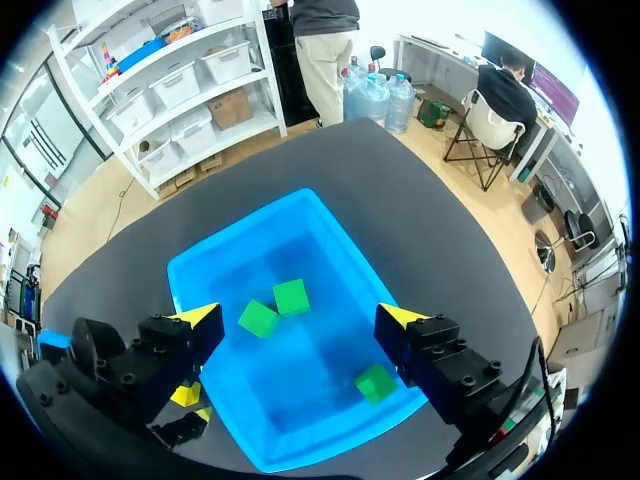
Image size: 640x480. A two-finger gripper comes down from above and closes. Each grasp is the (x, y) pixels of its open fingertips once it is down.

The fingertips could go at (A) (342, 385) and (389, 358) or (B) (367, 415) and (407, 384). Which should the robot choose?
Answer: A

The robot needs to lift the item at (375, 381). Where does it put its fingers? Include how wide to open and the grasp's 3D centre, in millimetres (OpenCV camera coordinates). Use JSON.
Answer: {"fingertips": [[351, 395], [393, 365]], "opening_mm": 53, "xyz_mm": [66, 149, 168]}

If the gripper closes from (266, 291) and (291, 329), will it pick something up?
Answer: Yes

